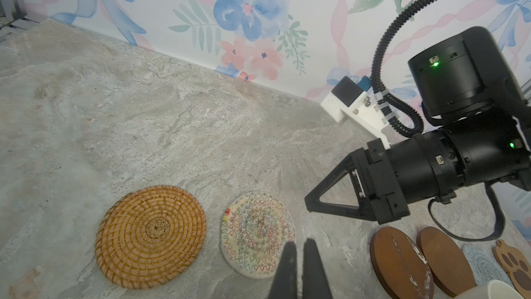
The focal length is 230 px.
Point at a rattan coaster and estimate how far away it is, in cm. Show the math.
Pixel: (153, 228)
Opposite edges: (137, 191), (164, 282)
Size in pixels = √((164 - 137)² + (282 - 191)²) = 95 px
Actual size ≈ 10.4 cm
Distance from the camera = focal length × actual size / size in pixels = 230 × 10.4 / 95 = 25.2 cm
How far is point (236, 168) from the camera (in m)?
0.370
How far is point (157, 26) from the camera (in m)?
0.475
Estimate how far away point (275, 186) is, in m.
0.378
